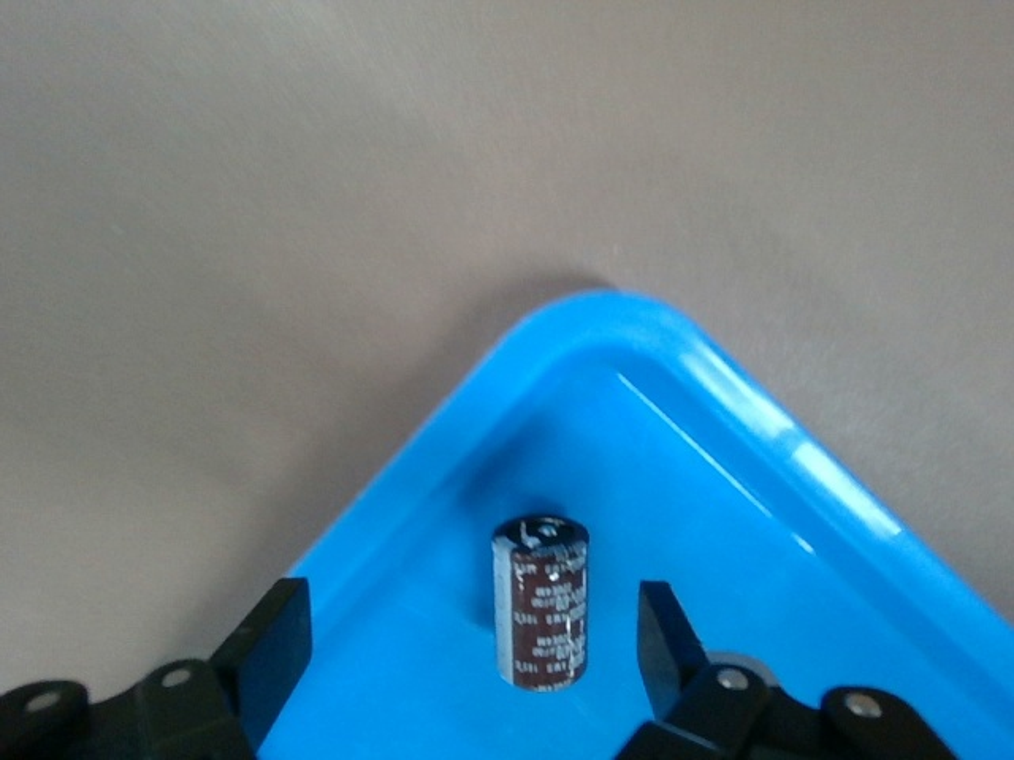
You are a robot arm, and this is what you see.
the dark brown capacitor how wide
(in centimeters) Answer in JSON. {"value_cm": 2.7}
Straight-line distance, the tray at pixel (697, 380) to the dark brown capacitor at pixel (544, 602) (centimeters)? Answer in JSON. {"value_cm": 7.7}
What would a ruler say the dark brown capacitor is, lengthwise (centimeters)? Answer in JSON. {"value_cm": 5.2}
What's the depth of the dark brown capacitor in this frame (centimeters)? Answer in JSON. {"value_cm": 17.7}
